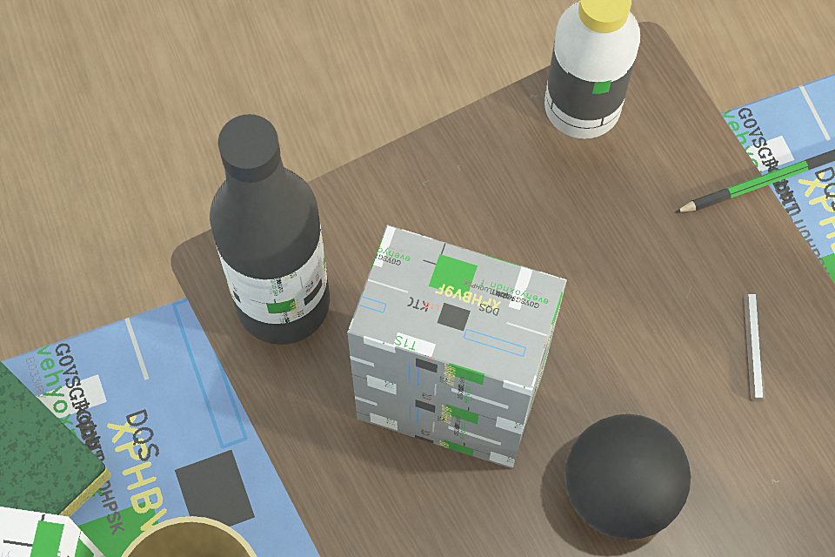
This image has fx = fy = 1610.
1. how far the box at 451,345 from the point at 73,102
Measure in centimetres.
Approximately 136.9 cm
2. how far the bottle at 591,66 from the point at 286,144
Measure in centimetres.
Approximately 113.8 cm
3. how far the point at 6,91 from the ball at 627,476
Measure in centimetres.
Approximately 140.5 cm
